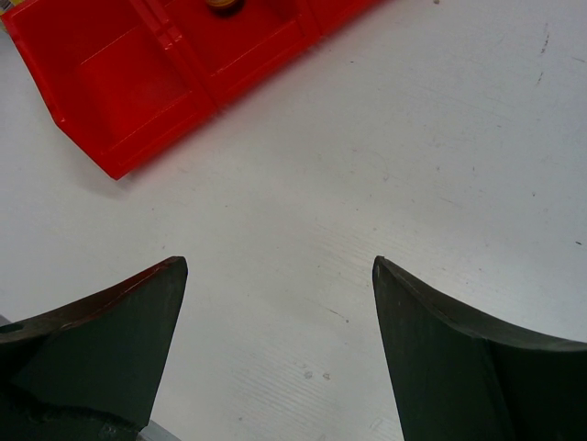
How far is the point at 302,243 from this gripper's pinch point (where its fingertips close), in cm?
17.8

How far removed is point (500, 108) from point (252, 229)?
10.04 inches

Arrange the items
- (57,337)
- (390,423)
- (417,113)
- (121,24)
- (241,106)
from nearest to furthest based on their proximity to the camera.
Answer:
(57,337), (390,423), (417,113), (241,106), (121,24)

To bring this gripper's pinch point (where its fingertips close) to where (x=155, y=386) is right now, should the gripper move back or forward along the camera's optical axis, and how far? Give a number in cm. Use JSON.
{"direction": "back", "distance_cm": 3.0}

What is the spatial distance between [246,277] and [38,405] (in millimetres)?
262

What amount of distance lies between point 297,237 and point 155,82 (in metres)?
0.233

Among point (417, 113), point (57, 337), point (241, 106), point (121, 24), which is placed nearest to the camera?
point (57, 337)

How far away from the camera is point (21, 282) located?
0.359 meters

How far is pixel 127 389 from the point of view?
9.8 centimetres

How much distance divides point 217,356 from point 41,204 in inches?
9.86

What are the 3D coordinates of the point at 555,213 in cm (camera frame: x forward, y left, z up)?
(30.1, -22.2, 1.0)

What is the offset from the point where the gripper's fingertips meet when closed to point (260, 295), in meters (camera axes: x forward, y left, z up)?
(0.172, 0.024, -0.045)

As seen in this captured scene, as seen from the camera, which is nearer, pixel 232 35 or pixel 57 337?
pixel 57 337

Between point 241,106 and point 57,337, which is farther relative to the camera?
point 241,106

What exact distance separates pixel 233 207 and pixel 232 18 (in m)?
0.212

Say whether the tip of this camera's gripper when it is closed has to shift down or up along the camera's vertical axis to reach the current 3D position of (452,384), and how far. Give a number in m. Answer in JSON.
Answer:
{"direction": "down", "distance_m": 0.017}

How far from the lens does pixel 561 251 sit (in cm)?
29.4

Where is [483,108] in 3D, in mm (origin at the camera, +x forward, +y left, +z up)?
(331, -177, 109)

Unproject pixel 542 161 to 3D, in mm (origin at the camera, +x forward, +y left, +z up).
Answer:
(312, -219, 57)

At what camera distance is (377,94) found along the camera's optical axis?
349 mm

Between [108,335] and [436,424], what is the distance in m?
0.083

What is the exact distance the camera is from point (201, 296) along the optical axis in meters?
0.329

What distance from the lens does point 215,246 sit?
338mm

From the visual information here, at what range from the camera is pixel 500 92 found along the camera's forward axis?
332 mm

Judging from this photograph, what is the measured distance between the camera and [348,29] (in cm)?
37.0

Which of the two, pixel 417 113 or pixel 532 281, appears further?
pixel 417 113

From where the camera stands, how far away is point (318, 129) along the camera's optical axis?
350 mm
